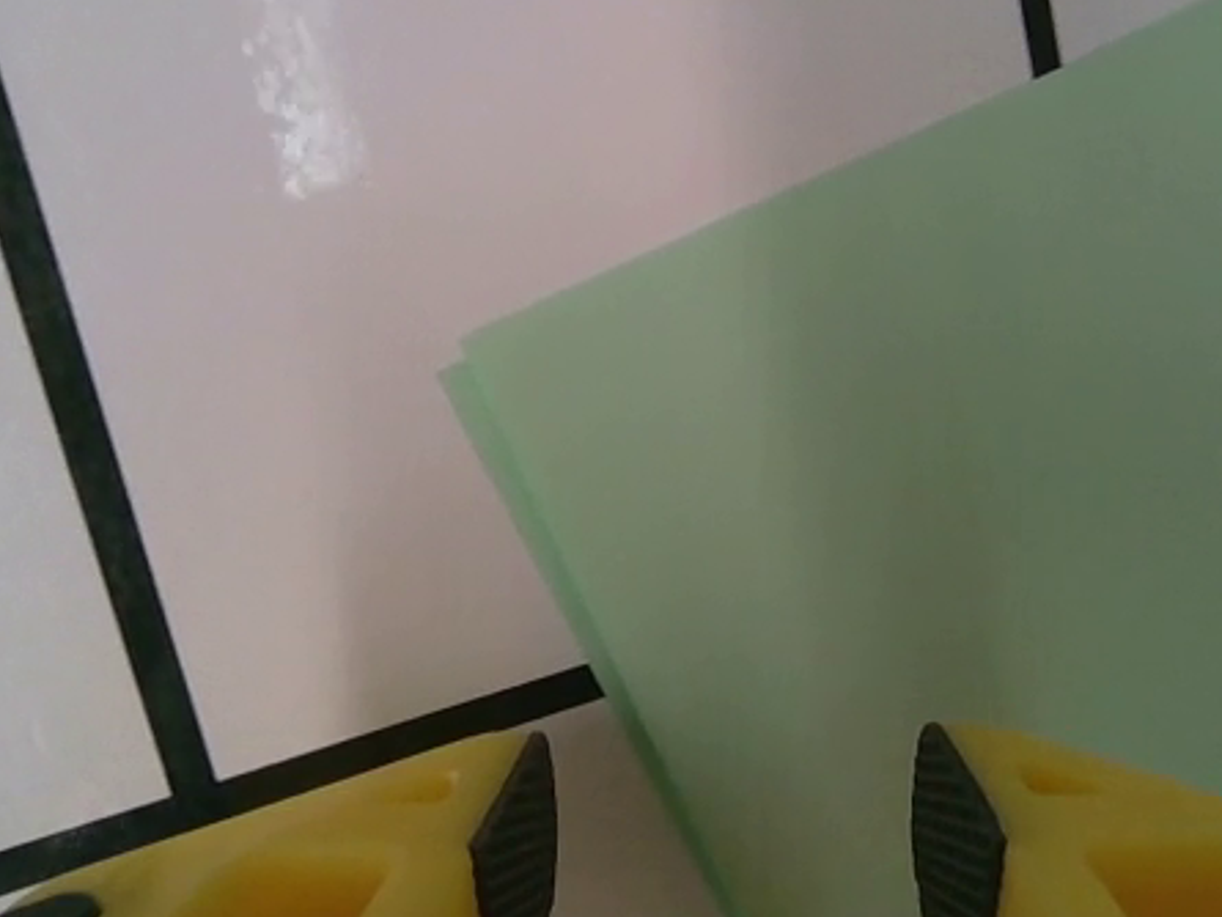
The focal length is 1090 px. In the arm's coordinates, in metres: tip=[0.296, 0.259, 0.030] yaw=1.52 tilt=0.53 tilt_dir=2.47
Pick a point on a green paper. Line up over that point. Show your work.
Green paper: at (1138, 418)
Going straight down, the gripper lands at: (679, 724)
Gap right in the picture ≈ 0.054 m
Gap up in the picture ≈ 0.029 m
Picture right, in the arm's axes = (cos(yaw), sin(yaw)) = (cos(1.52), sin(1.52)) = (0.051, 0.999)
Picture up, in the arm's axes = (-sin(yaw), cos(yaw)) = (-0.999, 0.051)
Move = gap right * picture right + gap up * picture up = 0.054 * (0.051, 0.999) + 0.029 * (-0.999, 0.051) = (-0.026, 0.055) m
Goal = tip + move = (0.296, 0.259) + (-0.026, 0.055) = (0.270, 0.314) m
Distance to move = sqrt((-0.026)^2 + 0.055^2) = 0.061 m
Already lined up (within 0.02 m)? 0.061 >= 0.02, so no
